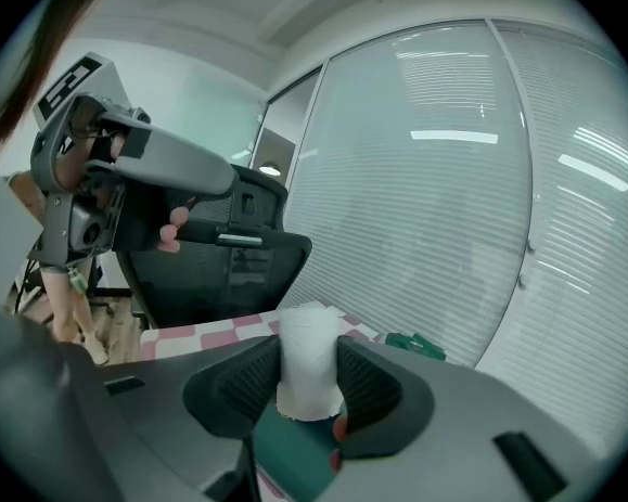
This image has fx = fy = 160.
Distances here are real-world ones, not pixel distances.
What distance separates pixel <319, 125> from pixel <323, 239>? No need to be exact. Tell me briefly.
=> Straight-line distance, pixel <319, 125> to pixel <323, 239>: 0.70 m.
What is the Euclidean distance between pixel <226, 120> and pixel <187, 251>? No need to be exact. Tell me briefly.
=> The Euclidean distance from pixel <226, 120> to pixel <187, 251> measures 1.77 m.
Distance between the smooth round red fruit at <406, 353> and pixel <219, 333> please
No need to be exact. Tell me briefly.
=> I can't see the smooth round red fruit here.
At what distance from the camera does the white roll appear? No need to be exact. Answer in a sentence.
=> Looking through the camera, the white roll is about 0.09 m away.
